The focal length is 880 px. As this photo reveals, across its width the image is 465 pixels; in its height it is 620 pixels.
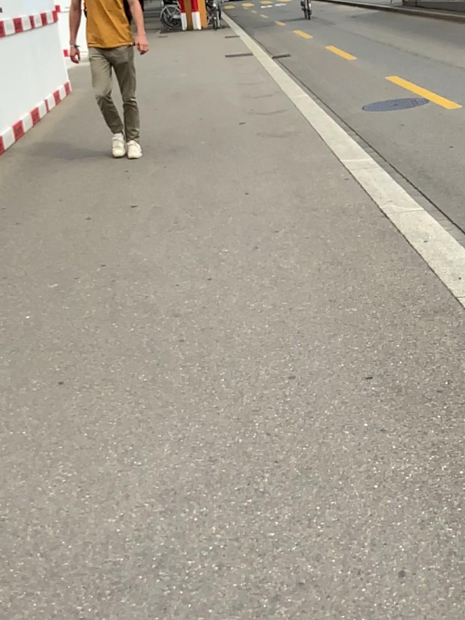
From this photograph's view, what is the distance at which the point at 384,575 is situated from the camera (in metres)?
2.15

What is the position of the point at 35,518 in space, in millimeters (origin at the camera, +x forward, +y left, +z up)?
(2535, 546, -576)

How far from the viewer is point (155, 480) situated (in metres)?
2.66

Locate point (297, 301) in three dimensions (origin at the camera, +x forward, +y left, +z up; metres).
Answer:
(3.93, -0.29, 0.04)

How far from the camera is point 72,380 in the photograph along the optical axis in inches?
133

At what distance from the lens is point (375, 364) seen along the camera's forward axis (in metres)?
3.26

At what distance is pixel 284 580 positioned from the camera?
7.14ft

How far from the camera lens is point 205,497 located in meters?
2.55

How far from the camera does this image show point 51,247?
16.3ft

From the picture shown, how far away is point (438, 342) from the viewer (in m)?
3.38

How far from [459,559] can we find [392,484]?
0.37m

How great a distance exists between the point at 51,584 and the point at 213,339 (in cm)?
152

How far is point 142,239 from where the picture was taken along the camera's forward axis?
4.99 meters

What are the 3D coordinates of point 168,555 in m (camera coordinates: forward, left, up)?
(2.32, 0.16, -0.63)
